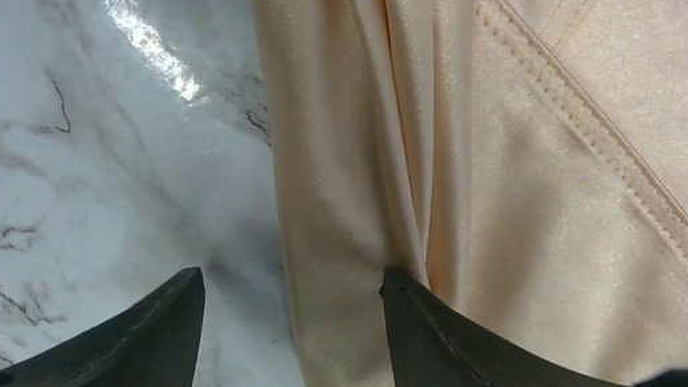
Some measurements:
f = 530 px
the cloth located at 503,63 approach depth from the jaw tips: 3.1 centimeters
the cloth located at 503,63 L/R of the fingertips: right
